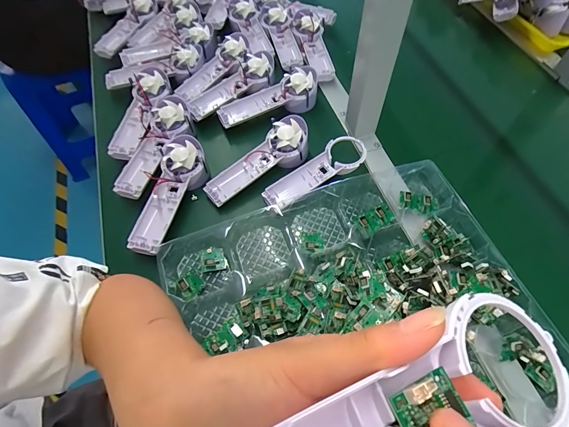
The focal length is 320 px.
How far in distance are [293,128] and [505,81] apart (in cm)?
63.6

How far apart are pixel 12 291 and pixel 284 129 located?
35.8 cm

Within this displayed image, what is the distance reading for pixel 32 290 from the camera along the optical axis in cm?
26.9

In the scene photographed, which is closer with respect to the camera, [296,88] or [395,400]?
[395,400]

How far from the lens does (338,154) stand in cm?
50.8

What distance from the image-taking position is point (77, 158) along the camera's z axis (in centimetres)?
128.4

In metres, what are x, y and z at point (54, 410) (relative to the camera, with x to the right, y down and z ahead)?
(-0.293, 0.252, 0.418)

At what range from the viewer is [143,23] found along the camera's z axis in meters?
0.659

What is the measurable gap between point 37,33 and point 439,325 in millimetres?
1201

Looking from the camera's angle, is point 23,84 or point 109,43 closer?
point 109,43

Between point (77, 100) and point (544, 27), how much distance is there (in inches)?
63.23

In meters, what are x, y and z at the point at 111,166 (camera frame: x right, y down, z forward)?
(-0.254, -0.069, 0.488)

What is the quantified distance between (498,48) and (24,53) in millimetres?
1227

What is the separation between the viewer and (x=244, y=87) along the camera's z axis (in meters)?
0.567

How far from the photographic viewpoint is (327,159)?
489mm

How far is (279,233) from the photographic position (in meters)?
0.433

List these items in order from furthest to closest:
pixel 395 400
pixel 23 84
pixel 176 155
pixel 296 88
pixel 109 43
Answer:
pixel 23 84 → pixel 109 43 → pixel 296 88 → pixel 176 155 → pixel 395 400

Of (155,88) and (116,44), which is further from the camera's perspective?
(116,44)

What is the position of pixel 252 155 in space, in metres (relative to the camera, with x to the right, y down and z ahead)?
(-0.046, -0.086, 0.480)

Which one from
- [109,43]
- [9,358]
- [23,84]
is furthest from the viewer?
[23,84]

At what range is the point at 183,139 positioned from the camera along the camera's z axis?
480mm

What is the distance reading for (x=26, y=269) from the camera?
27.9 centimetres

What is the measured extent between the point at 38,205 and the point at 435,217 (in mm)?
1629
